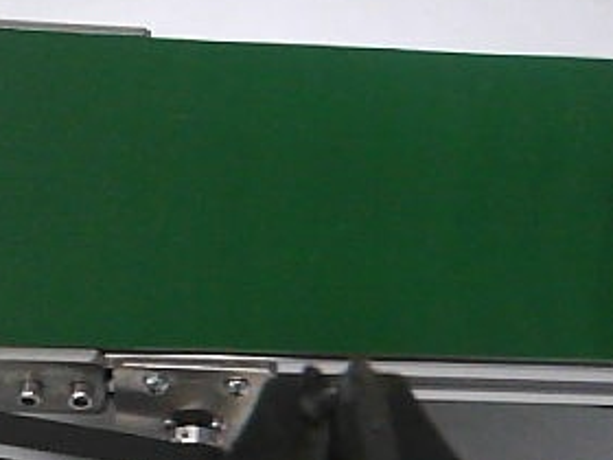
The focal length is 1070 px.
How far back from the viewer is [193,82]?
404 millimetres

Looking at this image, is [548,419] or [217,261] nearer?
[217,261]

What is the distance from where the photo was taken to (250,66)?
0.41 m

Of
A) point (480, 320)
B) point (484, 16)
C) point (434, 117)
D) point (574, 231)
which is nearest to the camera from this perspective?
point (480, 320)

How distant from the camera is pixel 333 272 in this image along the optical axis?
1.139 ft

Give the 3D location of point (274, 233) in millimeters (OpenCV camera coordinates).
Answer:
(-11, 1, 357)

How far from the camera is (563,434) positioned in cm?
39.6

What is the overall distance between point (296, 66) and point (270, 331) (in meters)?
0.13

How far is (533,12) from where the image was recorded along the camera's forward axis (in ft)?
1.85

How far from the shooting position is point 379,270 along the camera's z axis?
349 millimetres

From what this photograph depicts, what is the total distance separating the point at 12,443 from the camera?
0.31m

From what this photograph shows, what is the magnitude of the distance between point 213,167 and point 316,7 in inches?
8.09

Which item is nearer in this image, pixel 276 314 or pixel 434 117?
pixel 276 314

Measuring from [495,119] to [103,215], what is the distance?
0.492 feet

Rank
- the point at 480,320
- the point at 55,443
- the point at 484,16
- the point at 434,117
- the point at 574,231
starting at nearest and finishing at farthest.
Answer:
the point at 55,443, the point at 480,320, the point at 574,231, the point at 434,117, the point at 484,16

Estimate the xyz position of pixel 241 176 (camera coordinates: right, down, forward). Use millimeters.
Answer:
(-22, -19, 373)

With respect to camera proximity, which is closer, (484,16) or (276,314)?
(276,314)

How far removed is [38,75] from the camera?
1.313 feet

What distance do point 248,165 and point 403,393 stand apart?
0.27 meters

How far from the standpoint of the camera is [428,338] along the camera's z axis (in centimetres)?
33.2

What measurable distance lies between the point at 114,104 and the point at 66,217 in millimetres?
57

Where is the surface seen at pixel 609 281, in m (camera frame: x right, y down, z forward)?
(0.100, 0.017, 0.352)
